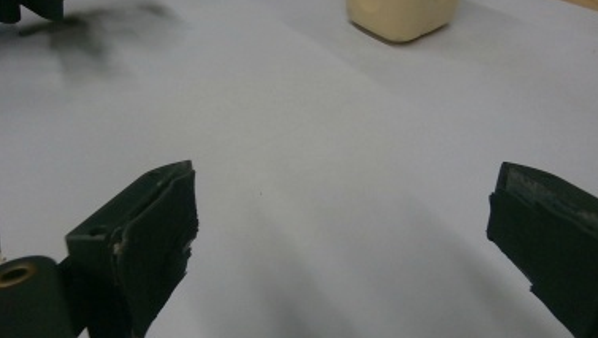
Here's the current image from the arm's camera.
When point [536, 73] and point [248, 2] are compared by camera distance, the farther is point [248, 2].
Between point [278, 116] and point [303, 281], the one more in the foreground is point [303, 281].
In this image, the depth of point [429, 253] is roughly 0.17 meters.
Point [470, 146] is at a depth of 0.21 meters.
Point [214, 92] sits 0.27 meters from the camera.
